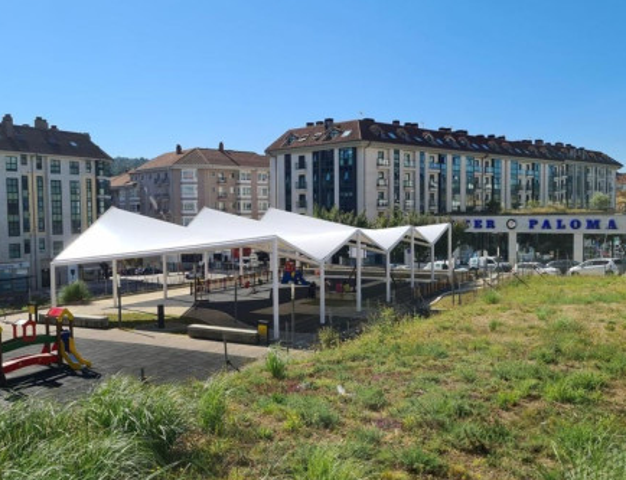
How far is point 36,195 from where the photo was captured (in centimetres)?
5189

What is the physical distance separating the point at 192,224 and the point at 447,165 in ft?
145

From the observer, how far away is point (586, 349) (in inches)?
478

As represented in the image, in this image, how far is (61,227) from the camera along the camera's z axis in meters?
54.0

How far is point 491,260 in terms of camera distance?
155ft

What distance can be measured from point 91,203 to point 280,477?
183 feet

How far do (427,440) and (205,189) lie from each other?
67.6 meters

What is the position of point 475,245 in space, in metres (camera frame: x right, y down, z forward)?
(14.83, 0.53, 52.90)

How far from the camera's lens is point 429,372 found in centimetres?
1111

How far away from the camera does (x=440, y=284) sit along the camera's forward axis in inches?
1223

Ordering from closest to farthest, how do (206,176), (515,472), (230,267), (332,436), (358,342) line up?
(515,472) → (332,436) → (358,342) → (230,267) → (206,176)

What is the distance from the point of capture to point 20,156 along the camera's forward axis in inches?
1998

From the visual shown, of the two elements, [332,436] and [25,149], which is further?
[25,149]

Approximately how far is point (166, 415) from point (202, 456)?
0.70 m

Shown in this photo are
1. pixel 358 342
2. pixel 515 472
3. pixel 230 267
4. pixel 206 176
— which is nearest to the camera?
pixel 515 472

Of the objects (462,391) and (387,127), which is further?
(387,127)

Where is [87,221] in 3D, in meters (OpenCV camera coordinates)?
(-22.31, -1.85, 56.40)

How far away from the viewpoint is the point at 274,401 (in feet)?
31.5

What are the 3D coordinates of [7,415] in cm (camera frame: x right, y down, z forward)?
(-328, 189, 610)

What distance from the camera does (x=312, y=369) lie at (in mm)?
12190

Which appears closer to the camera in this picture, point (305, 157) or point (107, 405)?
point (107, 405)

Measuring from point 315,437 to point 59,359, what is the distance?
9.19 meters

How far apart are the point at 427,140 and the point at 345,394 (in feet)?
191
